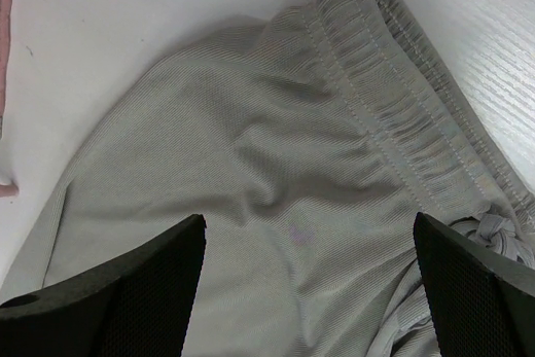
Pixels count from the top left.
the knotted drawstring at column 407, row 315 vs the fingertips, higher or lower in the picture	lower
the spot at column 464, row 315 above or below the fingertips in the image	below
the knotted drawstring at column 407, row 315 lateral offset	5.3 centimeters right
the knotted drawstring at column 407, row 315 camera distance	21.5 centimeters
